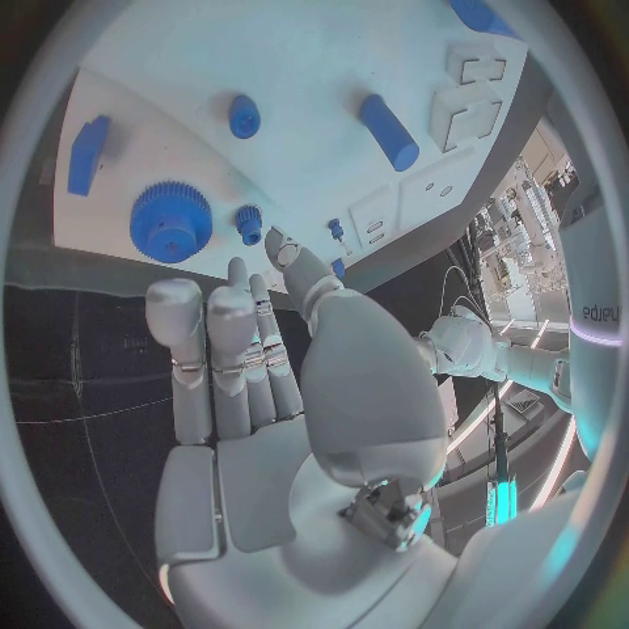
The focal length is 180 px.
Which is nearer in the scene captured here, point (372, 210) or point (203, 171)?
point (203, 171)

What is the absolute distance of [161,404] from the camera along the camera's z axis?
1.528 ft

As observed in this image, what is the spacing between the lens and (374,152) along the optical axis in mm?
119

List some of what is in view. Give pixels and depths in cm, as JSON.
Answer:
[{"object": "blue gear", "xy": [171, 220], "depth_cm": 8.5}]

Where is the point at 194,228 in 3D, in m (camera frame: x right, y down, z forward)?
(-0.082, -0.049, 0.105)

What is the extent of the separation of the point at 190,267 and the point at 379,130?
0.190m

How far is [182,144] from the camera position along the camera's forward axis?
0.065 m

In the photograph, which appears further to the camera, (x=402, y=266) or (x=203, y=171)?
(x=402, y=266)

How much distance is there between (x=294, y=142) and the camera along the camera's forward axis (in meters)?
0.091

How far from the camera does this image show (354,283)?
495 millimetres

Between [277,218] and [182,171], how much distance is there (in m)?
0.092

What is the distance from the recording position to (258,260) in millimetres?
206

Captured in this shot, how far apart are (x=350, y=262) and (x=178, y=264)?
0.287m

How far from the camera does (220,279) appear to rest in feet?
0.676

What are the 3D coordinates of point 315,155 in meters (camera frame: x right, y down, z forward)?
(0.004, -0.090, 0.105)

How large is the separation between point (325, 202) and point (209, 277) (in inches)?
5.87

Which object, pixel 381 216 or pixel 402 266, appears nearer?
pixel 381 216

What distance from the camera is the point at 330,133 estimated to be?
0.301ft
